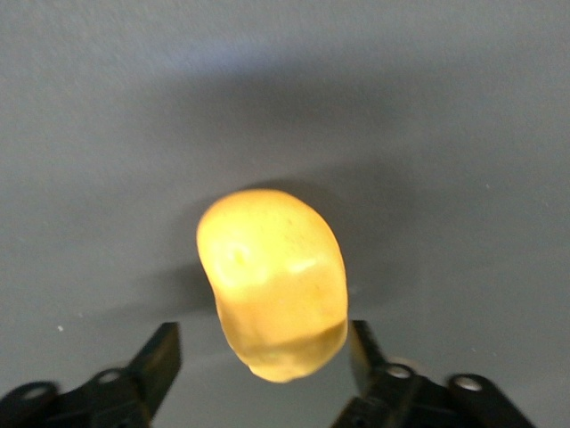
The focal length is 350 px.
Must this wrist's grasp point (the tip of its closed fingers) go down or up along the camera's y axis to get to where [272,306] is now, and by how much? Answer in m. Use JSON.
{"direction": "up", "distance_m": 0.028}

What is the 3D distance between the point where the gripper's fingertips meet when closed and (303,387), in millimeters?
68

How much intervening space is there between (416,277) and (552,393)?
0.176 meters

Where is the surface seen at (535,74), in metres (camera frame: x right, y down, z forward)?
(0.107, -0.062, 0.147)

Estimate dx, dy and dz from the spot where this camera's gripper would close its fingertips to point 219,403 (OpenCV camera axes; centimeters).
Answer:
(-3.1, 5.1, 4.5)

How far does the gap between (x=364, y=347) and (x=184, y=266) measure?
0.291 feet

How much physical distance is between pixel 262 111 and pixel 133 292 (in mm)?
105

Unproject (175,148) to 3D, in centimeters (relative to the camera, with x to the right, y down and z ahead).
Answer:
(-4.6, -2.8, 13.9)

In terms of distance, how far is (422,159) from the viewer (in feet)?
0.515

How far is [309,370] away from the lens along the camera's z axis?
0.148 metres

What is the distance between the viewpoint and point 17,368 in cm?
17.6

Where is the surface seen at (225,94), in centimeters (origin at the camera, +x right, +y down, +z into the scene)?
(-2.4, -4.8, 13.3)

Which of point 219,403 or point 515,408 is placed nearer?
point 515,408

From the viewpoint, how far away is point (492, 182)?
0.168 m

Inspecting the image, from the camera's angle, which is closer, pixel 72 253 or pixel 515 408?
pixel 515 408

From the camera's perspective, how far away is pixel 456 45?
0.450ft

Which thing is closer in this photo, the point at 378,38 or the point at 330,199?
the point at 378,38

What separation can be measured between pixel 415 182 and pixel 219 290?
10.1 cm

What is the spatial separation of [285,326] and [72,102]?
0.117 meters

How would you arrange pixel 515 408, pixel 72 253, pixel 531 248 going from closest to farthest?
1. pixel 515 408
2. pixel 72 253
3. pixel 531 248

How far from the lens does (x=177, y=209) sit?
0.151m

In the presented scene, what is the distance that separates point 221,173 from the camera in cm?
14.6

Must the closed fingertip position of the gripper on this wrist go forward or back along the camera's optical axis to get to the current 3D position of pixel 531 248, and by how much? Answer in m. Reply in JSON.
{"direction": "forward", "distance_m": 0.026}

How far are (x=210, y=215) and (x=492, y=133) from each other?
0.131m

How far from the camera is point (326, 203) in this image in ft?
0.525

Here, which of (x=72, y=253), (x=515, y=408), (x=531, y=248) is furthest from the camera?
(x=531, y=248)

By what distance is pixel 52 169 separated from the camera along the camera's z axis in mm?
136
